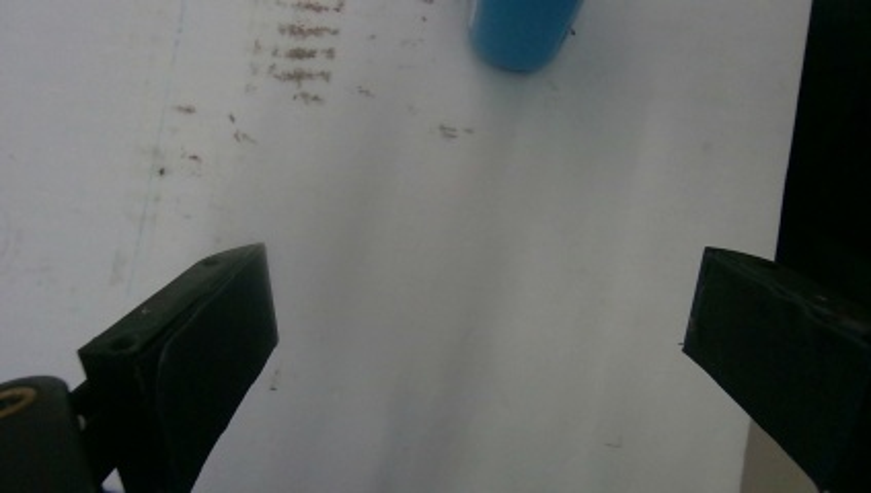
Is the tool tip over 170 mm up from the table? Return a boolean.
false
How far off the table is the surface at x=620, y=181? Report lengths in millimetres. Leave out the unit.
0
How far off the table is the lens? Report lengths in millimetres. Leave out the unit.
209
